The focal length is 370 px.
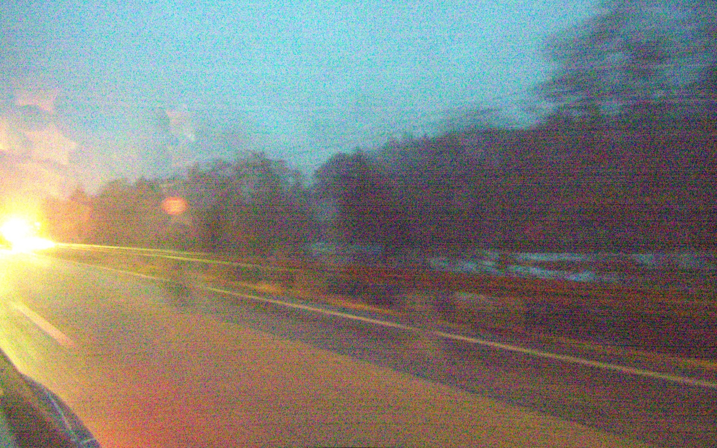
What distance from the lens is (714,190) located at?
18.3m

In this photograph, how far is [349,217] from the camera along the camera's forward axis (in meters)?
37.4

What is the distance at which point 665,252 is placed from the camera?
62.2 ft

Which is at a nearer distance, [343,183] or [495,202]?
[495,202]

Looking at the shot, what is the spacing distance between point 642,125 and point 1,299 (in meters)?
25.5

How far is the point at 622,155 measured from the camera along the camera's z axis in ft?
54.8

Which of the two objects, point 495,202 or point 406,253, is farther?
point 406,253

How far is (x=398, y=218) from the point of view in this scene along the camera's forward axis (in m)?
32.9

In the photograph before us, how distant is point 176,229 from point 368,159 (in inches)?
1069

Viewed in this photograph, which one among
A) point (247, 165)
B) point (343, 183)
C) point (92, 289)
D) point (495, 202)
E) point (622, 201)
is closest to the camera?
point (92, 289)

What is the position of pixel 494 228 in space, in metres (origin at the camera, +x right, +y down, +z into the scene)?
(11.10, 0.44, 29.09)

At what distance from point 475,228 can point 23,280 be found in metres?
26.1

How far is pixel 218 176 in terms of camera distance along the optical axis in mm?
51845

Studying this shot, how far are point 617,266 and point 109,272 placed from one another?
22136mm

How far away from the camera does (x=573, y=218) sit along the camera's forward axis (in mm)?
24047

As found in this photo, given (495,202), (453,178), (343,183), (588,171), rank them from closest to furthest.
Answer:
(588,171) < (453,178) < (495,202) < (343,183)

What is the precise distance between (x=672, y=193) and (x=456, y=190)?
1457cm

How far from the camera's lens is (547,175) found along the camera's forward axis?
887 inches

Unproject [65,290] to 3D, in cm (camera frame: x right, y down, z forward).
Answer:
(-713, 163, 925)

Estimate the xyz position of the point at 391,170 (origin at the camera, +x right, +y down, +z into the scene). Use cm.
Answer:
(383, -504, 3666)

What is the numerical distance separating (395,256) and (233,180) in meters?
28.3

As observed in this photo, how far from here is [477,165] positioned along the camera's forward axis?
28.2 metres

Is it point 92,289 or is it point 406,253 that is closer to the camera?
point 92,289
